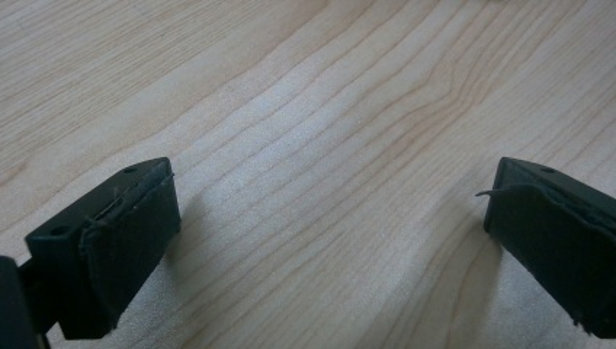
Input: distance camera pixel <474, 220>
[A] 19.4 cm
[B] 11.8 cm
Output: B
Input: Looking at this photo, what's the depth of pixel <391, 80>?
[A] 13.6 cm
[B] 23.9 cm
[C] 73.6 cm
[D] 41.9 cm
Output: A
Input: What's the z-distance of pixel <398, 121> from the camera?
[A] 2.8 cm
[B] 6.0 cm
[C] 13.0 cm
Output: C
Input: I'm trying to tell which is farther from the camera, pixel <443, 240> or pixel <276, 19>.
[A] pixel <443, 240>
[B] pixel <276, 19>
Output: B
